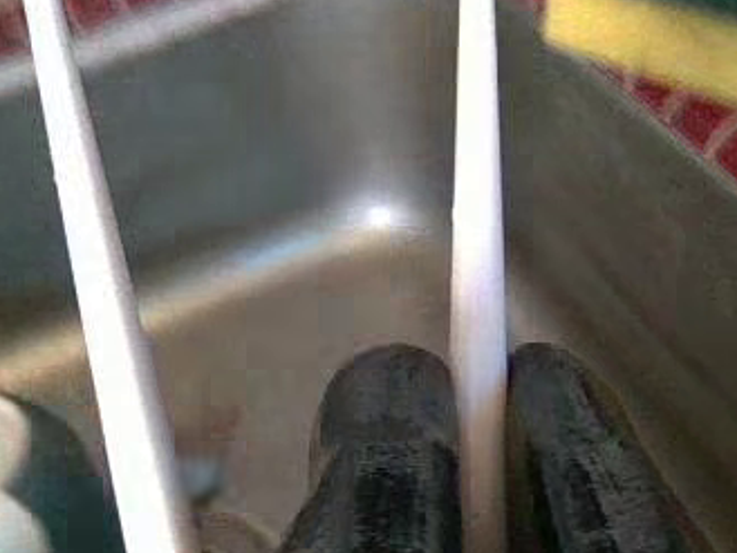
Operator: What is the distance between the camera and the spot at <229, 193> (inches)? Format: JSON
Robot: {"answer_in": 15.9}
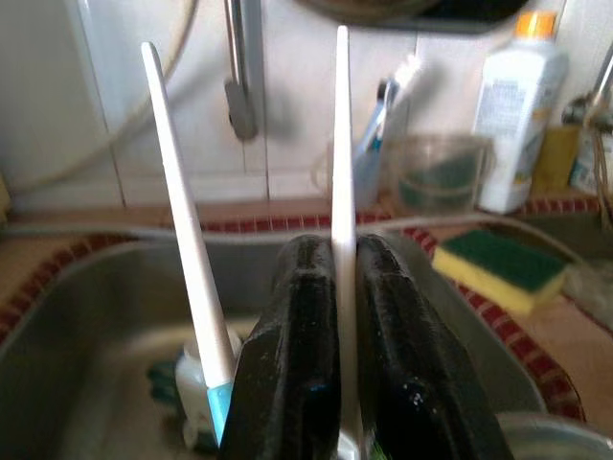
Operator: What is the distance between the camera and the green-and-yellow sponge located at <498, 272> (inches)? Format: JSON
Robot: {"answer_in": 12.9}
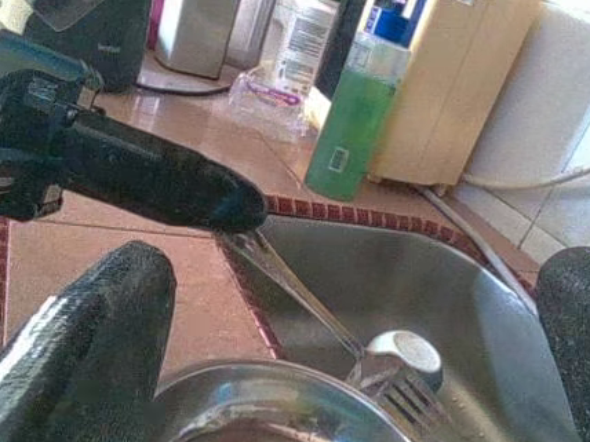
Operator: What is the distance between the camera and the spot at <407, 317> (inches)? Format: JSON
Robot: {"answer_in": 25.4}
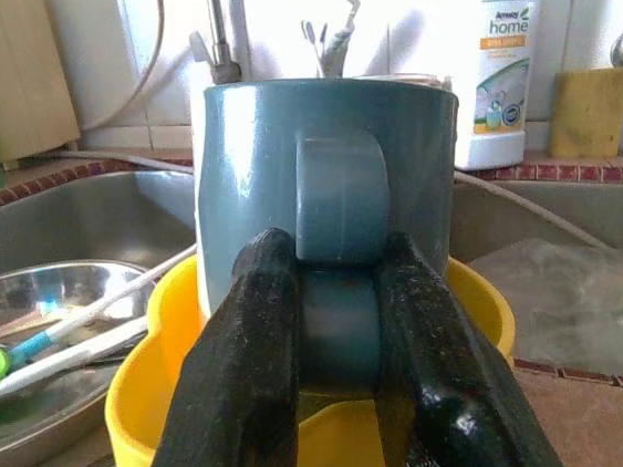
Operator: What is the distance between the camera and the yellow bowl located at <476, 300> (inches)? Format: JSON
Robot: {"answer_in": 5.9}
